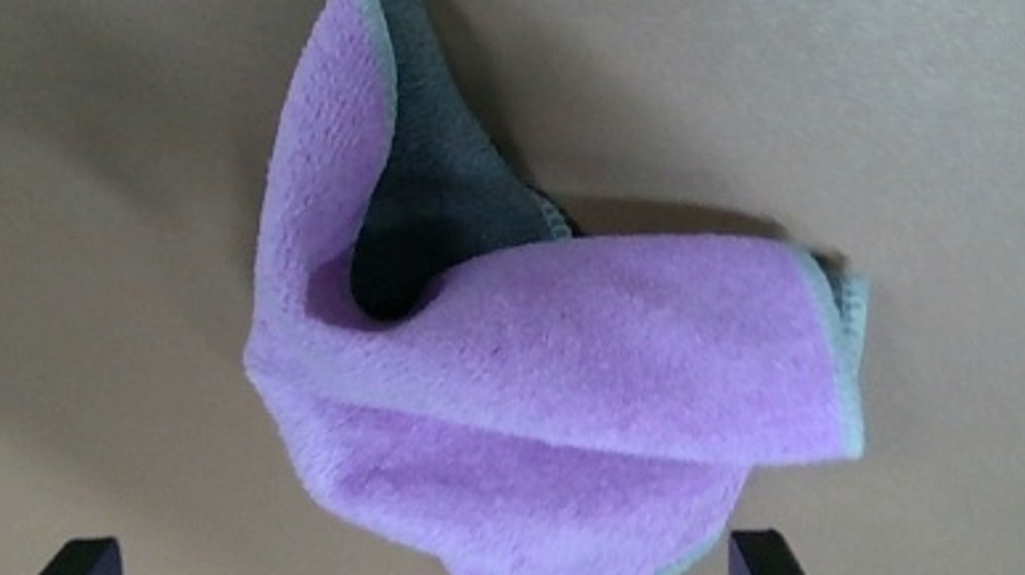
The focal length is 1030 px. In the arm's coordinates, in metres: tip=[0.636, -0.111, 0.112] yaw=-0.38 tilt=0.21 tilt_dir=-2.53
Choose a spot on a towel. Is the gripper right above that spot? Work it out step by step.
Towel: pixel (541, 406)
Where the gripper would land: (472, 391)
Error right in the picture ≈ 0.014 m
Error up in the picture ≈ -0.005 m
Picture right, in the arm's axes = (cos(yaw), sin(yaw)) = (cos(-0.38), sin(-0.38)) = (0.929, -0.371)
Picture up, in the arm's axes = (-sin(yaw), cos(yaw)) = (0.371, 0.929)
Move = error right × picture right + error up × picture up = 0.014 × (0.929, -0.371) + (-0.005) × (0.371, 0.929) = (0.011, -0.010) m
New position = tip + move = (0.636, -0.111) + (0.011, -0.010) = (0.647, -0.121) m
Length of the move = √(0.011² + (-0.010)²) = 0.015 m
Lined up (within 0.02 m)? 0.015 < 0.02, so yes
